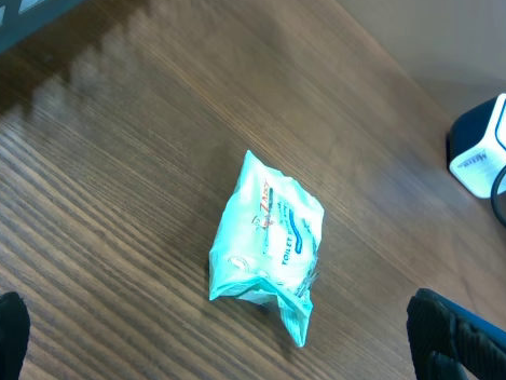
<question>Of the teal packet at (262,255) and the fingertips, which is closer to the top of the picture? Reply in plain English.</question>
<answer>The teal packet at (262,255) is closer to the top edge than the fingertips.</answer>
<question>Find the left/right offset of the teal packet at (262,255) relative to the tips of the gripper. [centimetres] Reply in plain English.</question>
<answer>Compared with the fingertips, the teal packet at (262,255) sits off to the side by 2.2 centimetres to the right.</answer>
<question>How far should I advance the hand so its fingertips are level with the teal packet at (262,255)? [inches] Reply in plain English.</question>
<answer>To be level with the teal packet at (262,255), the gripper must still advance 4.0 inches.</answer>
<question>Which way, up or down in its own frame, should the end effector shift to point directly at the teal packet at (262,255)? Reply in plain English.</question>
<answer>In the tool frame, the vertical direction toward the teal packet at (262,255) is down.</answer>
